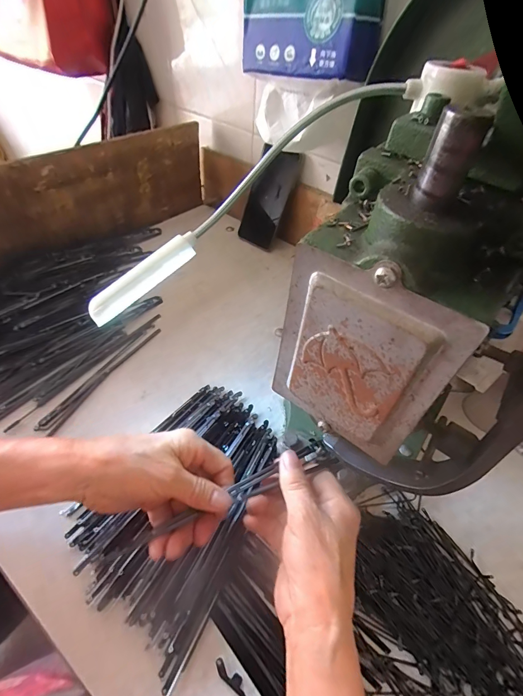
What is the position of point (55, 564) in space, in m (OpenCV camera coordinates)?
(-0.168, 0.176, 0.287)

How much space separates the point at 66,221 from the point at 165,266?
16.21 inches

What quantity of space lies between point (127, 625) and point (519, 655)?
30.2 cm

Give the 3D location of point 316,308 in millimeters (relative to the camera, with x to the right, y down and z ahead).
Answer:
(28, -20, 179)

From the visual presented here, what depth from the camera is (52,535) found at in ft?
0.99

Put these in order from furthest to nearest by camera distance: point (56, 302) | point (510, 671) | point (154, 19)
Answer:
point (154, 19) → point (56, 302) → point (510, 671)

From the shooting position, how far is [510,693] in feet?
0.84

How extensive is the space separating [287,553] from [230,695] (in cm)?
11.8

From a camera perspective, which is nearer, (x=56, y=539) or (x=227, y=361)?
(x=56, y=539)

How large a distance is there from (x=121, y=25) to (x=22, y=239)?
1.322ft

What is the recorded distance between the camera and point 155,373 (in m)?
0.44

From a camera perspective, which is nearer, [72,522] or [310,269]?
[310,269]

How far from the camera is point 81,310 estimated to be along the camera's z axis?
47.3cm

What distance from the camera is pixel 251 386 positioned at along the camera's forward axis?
17.24 inches

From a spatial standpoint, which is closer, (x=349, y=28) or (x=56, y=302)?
(x=349, y=28)

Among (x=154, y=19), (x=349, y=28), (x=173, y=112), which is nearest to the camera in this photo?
(x=349, y=28)

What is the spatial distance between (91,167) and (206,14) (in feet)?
1.14

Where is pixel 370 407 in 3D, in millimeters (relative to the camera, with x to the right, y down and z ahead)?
(60, 33, 193)

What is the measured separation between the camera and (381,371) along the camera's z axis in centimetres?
17.5

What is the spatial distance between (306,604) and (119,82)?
0.82m

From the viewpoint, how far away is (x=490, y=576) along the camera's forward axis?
1.002 ft

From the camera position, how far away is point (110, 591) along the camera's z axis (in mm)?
276

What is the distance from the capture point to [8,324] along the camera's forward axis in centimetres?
43.5
